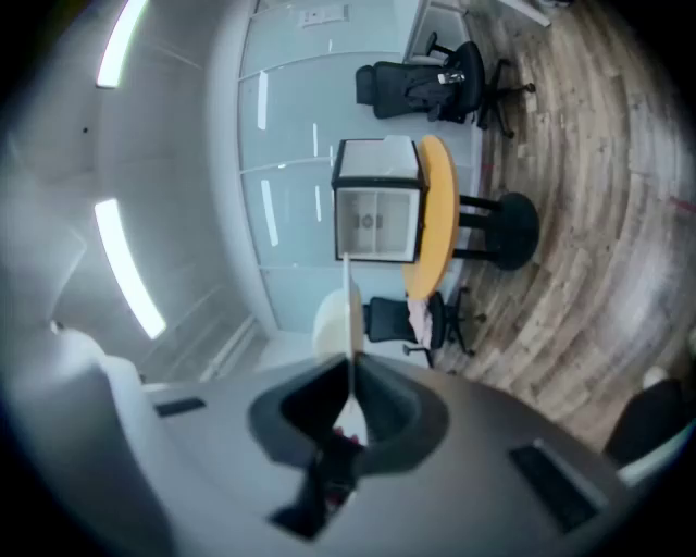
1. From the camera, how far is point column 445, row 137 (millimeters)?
1002 mm.
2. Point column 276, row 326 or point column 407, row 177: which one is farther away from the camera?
Point column 276, row 326.
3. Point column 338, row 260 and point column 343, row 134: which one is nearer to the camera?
Point column 338, row 260.
